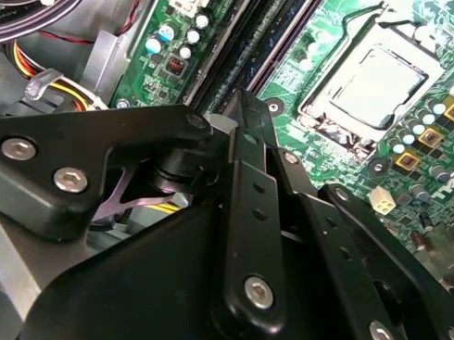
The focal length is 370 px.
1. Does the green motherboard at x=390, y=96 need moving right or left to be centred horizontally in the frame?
left
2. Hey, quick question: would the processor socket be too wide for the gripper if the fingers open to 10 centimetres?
nope
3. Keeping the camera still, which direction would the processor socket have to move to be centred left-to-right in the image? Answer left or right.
left
